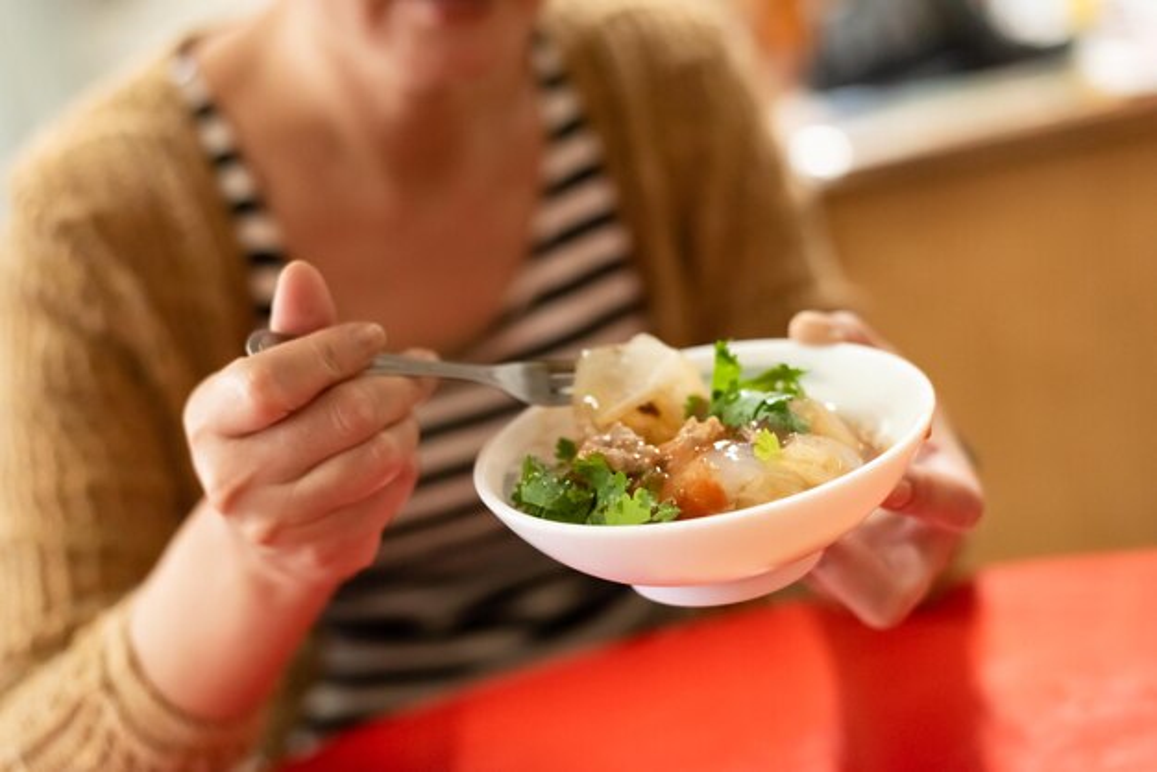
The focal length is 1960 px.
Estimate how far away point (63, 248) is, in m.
0.85
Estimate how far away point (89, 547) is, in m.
0.81
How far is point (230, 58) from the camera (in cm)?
92.0
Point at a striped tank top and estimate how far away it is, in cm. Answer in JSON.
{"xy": [442, 529], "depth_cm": 93.2}
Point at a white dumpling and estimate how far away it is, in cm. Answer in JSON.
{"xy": [636, 386], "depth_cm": 65.5}
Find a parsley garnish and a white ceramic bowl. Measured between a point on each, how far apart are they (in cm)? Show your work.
Parsley garnish: pixel (584, 492), depth ≈ 61.8 cm
White ceramic bowl: pixel (738, 532), depth ≈ 57.2 cm
Difference across the image ≈ 4.6 cm
Depth difference = 61.8 - 57.2 = 4.6 cm
Straight-line distance = sqrt(difference across the image^2 + depth difference^2) = sqrt(4.6^2 + 4.6^2) = 6.5 cm
